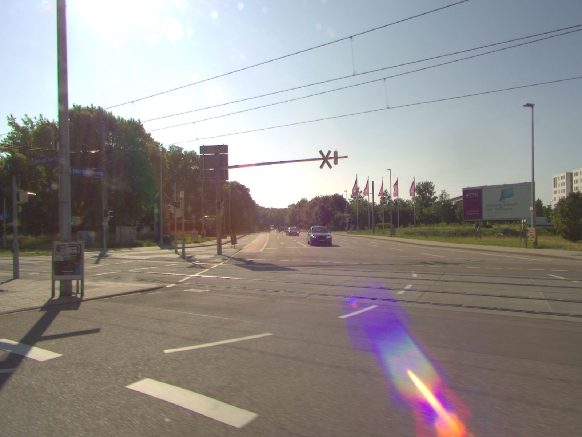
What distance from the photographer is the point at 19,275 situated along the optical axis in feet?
45.0

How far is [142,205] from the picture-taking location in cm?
5690

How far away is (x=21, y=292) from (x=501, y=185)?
150ft

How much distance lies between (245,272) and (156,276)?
10.1 ft

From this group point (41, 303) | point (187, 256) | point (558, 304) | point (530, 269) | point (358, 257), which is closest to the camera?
point (558, 304)

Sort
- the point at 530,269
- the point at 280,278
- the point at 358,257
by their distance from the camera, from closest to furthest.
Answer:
the point at 280,278 < the point at 530,269 < the point at 358,257

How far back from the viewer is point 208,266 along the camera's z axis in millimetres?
15808

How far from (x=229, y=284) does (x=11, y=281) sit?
716 centimetres

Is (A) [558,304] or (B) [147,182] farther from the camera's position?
(B) [147,182]

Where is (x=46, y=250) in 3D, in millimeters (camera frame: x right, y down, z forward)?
(-17783, 2261, 26904)

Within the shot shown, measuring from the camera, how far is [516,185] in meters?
40.3

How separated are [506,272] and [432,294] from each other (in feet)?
18.1

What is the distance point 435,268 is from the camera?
527 inches

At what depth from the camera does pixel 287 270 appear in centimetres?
1368

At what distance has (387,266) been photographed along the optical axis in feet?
47.6

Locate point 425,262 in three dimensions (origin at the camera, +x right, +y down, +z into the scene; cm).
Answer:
(609, 189, 1580)

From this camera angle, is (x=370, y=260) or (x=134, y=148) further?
(x=134, y=148)

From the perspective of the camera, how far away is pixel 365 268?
45.4ft

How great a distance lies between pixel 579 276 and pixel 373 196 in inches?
2085

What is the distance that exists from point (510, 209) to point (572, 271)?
3292 cm

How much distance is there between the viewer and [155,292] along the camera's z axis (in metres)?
9.49

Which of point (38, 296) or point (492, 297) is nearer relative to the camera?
point (492, 297)

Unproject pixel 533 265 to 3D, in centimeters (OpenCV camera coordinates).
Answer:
(988, 183, 1404)
